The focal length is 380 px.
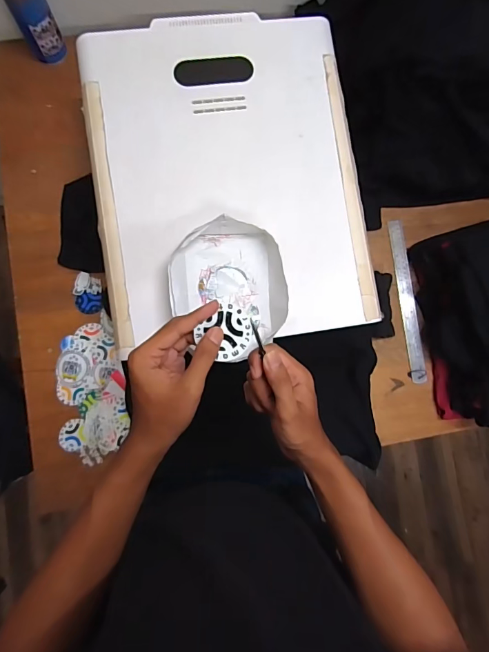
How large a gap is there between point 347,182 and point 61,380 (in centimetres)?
59.1

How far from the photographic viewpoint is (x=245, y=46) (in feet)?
1.975

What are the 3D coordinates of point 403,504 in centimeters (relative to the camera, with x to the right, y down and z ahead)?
(62.6, 69.8, 152.3)

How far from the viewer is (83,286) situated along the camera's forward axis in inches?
28.00

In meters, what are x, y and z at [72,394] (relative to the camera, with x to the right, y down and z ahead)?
(-0.308, 0.122, 0.686)

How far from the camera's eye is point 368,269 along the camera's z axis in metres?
0.593

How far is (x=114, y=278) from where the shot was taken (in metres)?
0.562

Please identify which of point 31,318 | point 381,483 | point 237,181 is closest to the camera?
point 237,181

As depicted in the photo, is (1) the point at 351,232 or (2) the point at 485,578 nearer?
(1) the point at 351,232

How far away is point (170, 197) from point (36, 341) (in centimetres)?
36.2

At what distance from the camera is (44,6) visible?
0.666m

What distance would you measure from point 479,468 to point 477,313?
3.970 feet

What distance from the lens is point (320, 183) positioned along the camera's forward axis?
0.593 meters

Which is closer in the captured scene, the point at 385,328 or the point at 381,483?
the point at 385,328

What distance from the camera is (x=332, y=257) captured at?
23.04 inches

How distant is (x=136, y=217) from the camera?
565mm

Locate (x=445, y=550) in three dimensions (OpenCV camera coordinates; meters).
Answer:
(0.786, 0.876, 1.523)

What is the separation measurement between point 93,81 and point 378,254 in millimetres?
586

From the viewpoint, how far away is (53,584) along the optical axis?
340mm

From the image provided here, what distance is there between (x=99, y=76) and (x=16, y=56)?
0.320 m

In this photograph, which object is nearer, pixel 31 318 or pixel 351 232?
pixel 351 232

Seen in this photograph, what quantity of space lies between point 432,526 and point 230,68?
1.702 meters

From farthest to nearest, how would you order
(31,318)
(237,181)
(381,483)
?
(381,483), (31,318), (237,181)
